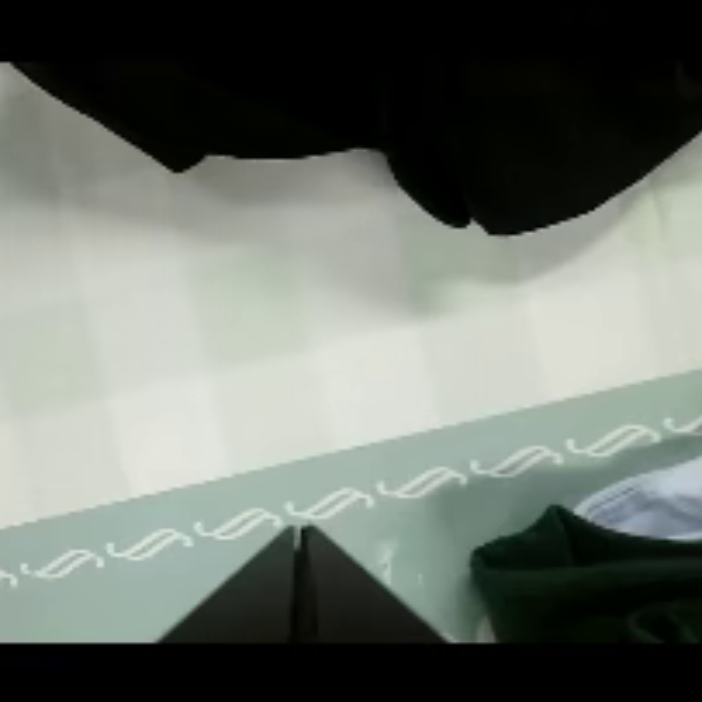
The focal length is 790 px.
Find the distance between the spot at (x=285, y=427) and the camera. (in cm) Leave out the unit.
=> 30.2
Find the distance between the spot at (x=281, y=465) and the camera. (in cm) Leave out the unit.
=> 30.2
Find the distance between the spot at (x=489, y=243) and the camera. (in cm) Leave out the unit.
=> 30.4
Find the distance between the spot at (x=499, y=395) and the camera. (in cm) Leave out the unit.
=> 30.4
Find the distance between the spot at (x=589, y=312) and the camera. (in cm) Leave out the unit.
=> 30.5
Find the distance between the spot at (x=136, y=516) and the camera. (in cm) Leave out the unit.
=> 30.1
